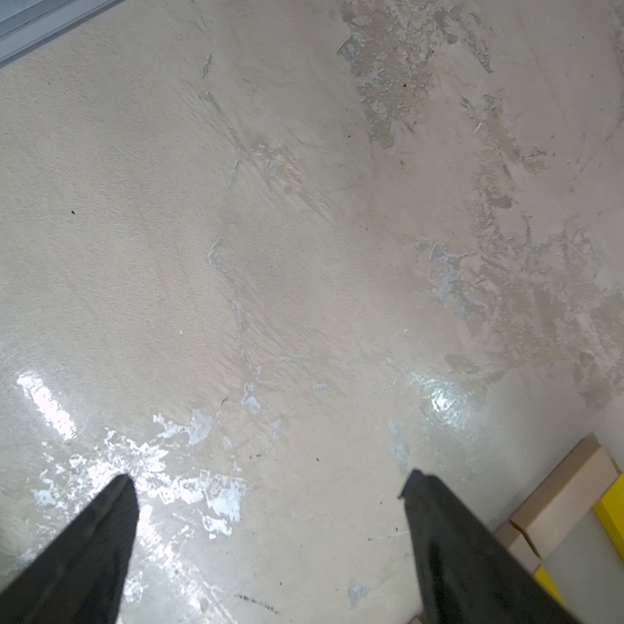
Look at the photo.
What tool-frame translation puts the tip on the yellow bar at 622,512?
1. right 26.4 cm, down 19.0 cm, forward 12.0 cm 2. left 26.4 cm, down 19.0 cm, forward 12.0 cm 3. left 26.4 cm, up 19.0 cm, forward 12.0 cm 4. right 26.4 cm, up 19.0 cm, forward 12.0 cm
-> 1.
